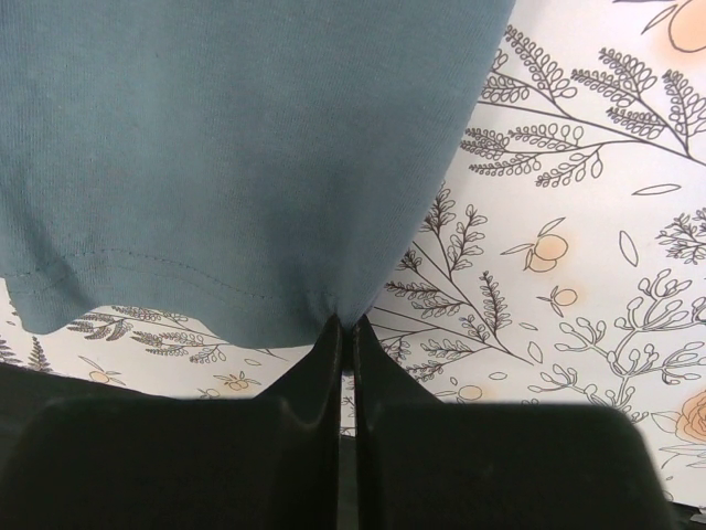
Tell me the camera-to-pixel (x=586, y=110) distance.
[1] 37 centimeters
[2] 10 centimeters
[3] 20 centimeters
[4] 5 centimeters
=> 2
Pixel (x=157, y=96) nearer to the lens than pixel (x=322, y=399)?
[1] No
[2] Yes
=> 1
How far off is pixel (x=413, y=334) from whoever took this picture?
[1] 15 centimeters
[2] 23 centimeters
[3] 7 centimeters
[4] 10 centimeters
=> 1
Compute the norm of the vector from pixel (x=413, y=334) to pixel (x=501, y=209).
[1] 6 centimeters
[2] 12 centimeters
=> 1
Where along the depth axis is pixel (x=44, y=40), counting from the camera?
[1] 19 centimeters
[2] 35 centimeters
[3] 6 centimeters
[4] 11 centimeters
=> 4
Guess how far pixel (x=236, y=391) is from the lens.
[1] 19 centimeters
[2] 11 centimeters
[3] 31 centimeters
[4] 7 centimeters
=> 1
